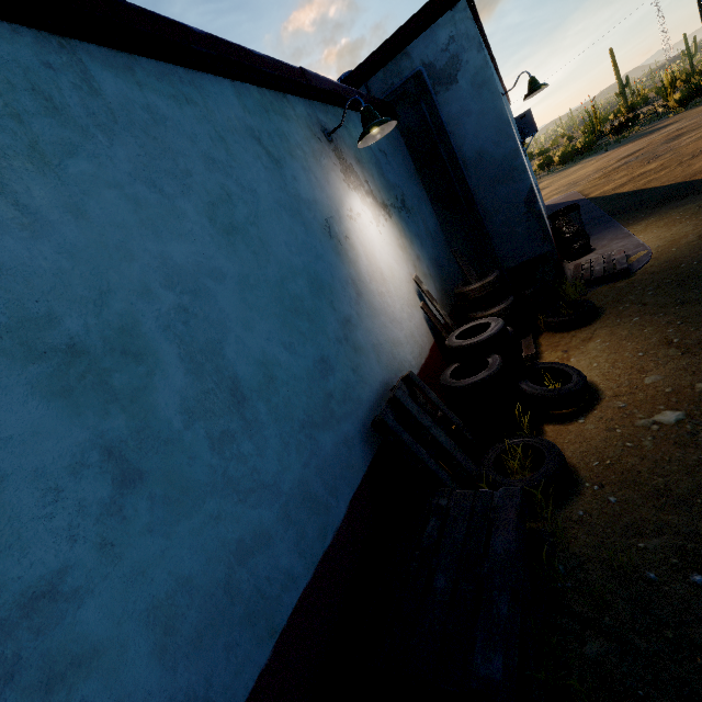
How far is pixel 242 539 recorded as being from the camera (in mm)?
1812

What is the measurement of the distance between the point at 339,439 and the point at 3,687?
1874 millimetres

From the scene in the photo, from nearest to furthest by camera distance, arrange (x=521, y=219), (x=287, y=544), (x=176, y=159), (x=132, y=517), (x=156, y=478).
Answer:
1. (x=132, y=517)
2. (x=156, y=478)
3. (x=287, y=544)
4. (x=176, y=159)
5. (x=521, y=219)

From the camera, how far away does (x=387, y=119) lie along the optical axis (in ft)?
11.6

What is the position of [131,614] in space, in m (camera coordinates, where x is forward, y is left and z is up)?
(1.37, 0.86, -1.03)

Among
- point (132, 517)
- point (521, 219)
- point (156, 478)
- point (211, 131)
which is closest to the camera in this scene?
point (132, 517)

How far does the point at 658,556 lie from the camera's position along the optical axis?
6.70ft

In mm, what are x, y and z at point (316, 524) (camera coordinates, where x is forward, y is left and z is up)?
(2225, 219, -1102)

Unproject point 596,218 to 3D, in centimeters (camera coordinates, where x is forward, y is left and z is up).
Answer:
(985, -688, 371)

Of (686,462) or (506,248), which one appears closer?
(686,462)

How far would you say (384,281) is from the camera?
4023mm

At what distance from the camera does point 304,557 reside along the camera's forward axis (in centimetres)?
208

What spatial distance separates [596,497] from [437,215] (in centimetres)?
545

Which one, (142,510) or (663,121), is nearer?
(142,510)

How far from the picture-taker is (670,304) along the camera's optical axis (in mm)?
4270

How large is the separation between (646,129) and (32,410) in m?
38.9

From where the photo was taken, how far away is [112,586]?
1.35 m

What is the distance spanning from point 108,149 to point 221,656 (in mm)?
2526

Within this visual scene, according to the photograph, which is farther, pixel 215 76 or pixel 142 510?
pixel 215 76

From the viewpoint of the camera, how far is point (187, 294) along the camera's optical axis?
1.96m

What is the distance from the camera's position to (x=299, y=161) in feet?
10.8

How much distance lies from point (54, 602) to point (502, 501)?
2.36m

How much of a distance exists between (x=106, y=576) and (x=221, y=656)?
2.17 feet
